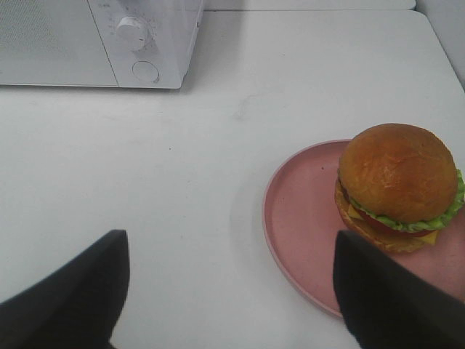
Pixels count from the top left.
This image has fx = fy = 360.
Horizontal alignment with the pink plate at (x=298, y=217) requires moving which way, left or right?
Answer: The pink plate at (x=298, y=217)? right.
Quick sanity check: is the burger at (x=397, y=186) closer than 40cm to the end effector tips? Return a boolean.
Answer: True
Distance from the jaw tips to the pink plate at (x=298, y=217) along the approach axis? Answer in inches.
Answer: I'd say 9.4in.
